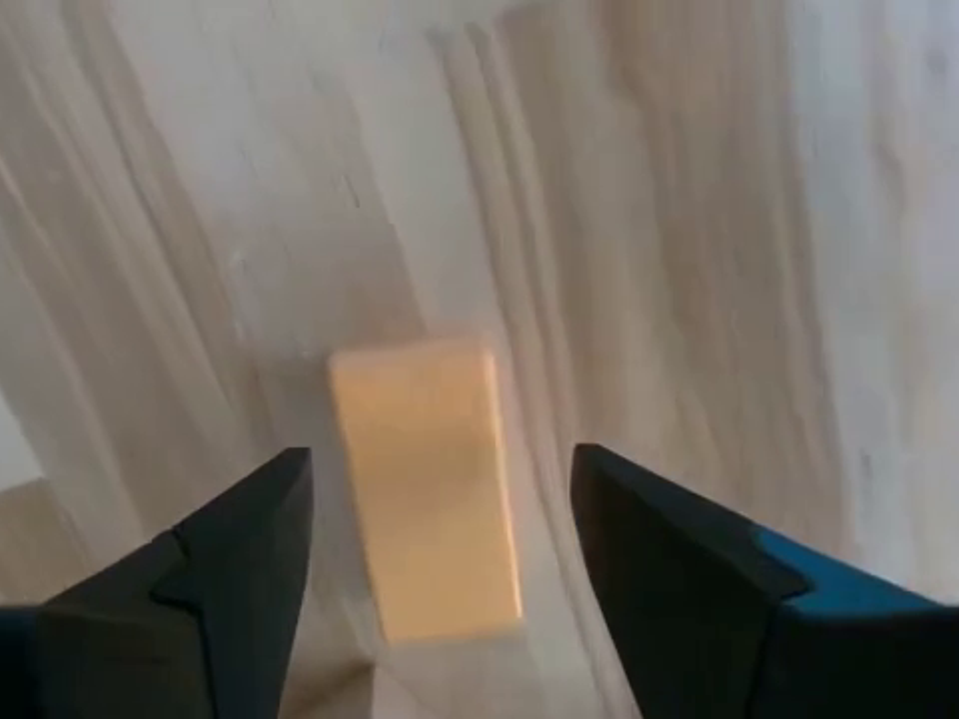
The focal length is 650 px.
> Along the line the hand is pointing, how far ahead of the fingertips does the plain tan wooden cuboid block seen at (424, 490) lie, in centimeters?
1.3
